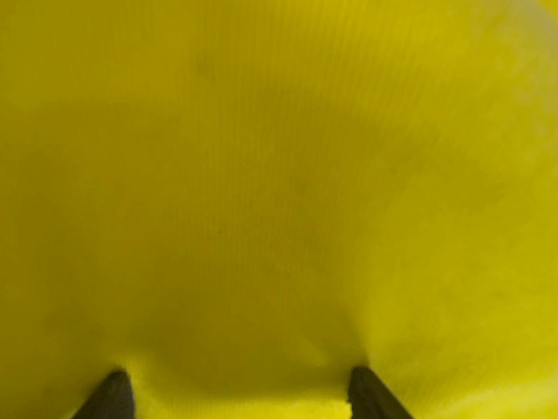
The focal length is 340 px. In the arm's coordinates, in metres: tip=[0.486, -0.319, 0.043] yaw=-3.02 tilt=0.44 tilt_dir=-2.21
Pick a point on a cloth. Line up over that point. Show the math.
Cloth: at (235, 150)
Spot straight below the gripper: (227, 384)
Gap right in the picture ≈ 0.002 m
Gap up in the picture ≈ 0.062 m
Picture right, in the arm's axes = (cos(yaw), sin(yaw)) = (cos(-3.02), sin(-3.02)) = (-0.993, -0.121)
Picture up, in the arm's axes = (-sin(yaw), cos(yaw)) = (0.121, -0.993)
Move = gap right · picture right + gap up · picture up = 0.002 · (-0.993, -0.121) + 0.062 · (0.121, -0.993) = (0.006, -0.062) m
Target = tip + move = (0.486, -0.319) + (0.006, -0.062) = (0.492, -0.381) m
Distance to move = √(0.006² + (-0.062)²) = 0.062 m
Already lined up (within 0.02 m)? 0.062 ≥ 0.02, so no
